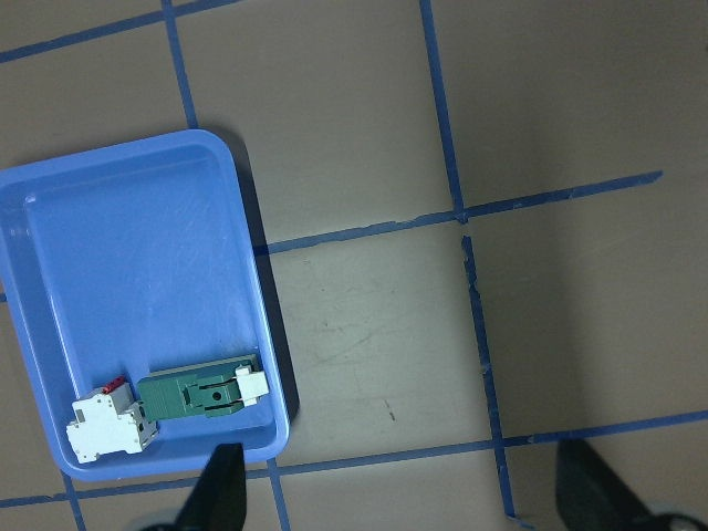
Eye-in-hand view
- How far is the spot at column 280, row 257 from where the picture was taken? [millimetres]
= 513
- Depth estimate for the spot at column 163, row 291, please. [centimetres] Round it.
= 53
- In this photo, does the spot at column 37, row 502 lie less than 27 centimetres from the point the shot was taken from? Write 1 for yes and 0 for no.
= 0
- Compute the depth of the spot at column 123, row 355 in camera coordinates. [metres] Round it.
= 0.54
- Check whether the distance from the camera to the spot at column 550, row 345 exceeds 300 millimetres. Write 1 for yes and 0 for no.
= 1
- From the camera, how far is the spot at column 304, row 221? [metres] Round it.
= 0.50
